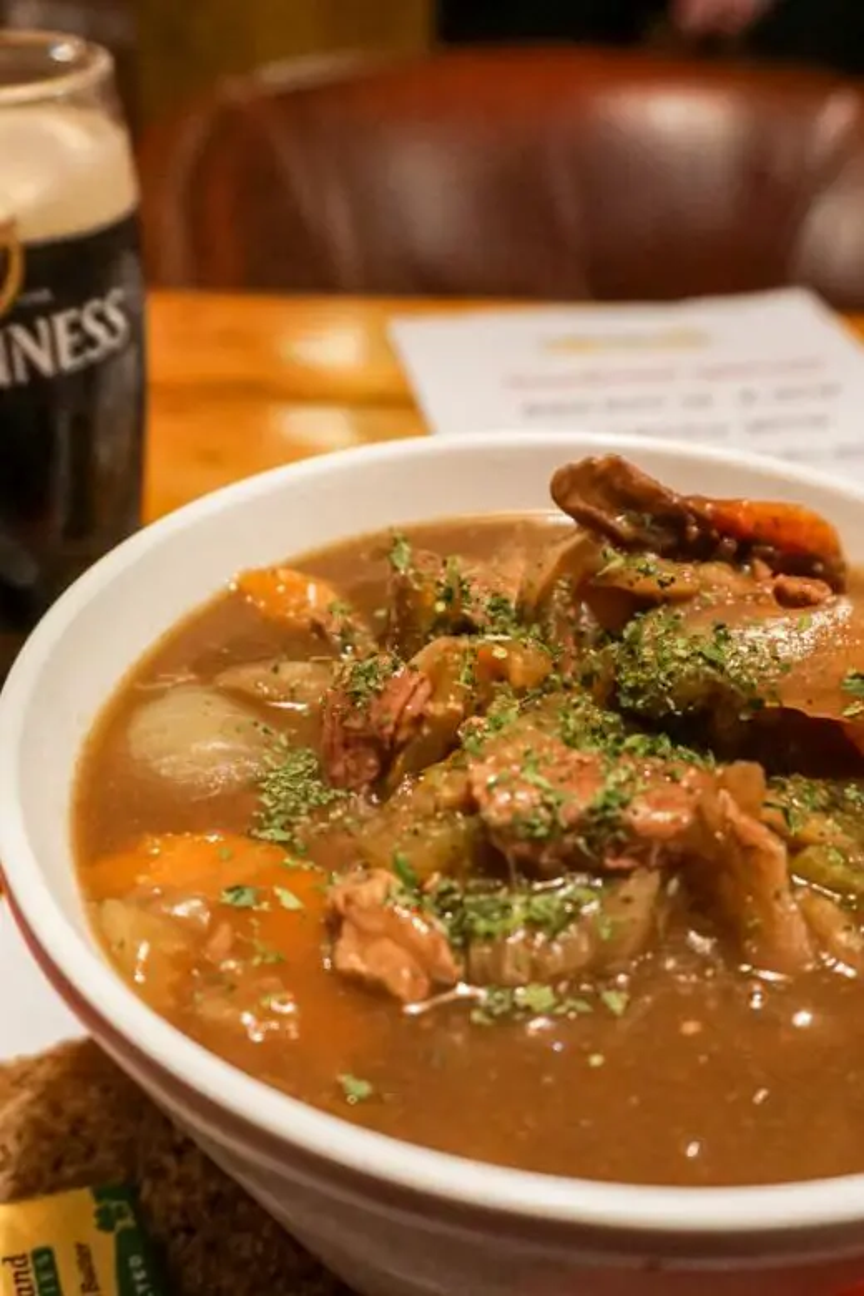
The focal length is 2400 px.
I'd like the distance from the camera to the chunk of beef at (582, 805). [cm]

That's 37.1 cm.

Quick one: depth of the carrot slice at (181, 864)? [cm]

I'd estimate 39.4 cm.

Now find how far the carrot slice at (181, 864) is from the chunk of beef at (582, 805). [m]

0.069 m

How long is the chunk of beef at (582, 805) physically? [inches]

Roughly 1.7 in.

